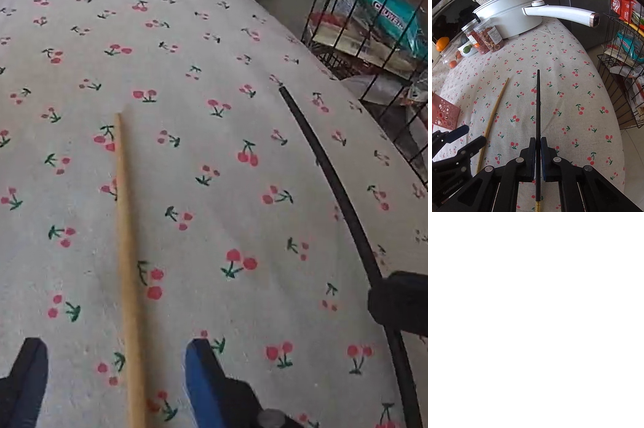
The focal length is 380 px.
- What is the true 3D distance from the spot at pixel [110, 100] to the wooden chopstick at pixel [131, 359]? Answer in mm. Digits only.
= 139
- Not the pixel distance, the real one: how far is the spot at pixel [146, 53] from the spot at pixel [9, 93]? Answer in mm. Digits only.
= 91
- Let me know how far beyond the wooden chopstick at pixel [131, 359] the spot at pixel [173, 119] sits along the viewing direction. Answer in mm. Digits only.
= 72
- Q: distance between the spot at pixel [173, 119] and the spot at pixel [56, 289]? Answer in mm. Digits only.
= 112
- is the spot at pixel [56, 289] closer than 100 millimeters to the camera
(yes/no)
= No
